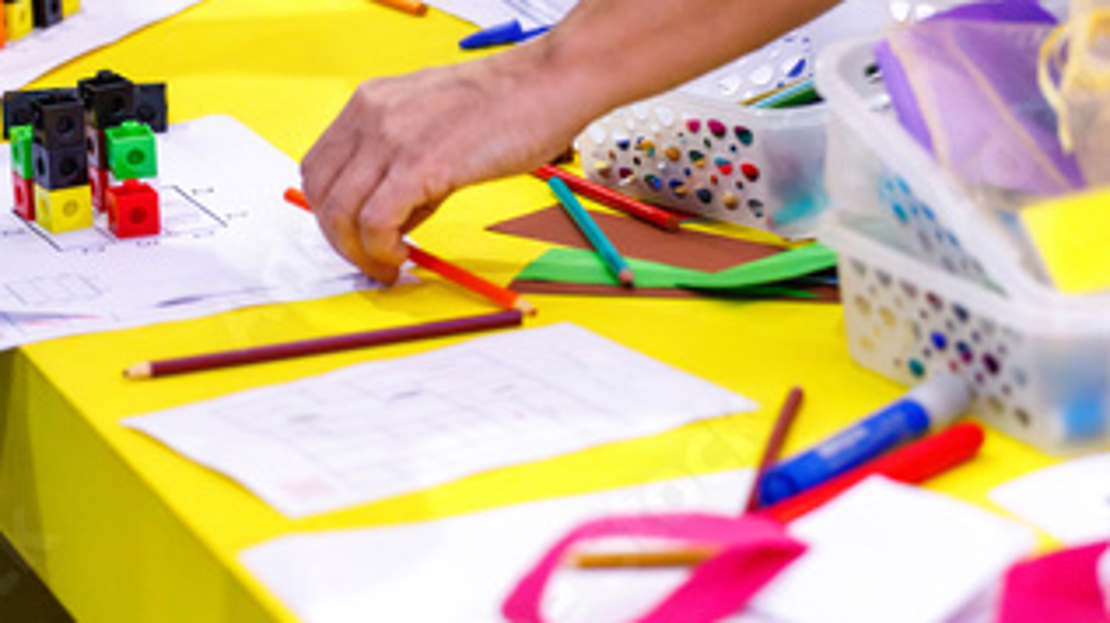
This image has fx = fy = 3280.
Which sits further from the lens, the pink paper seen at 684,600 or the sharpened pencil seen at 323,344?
sharpened pencil

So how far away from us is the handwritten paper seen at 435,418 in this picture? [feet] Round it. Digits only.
4

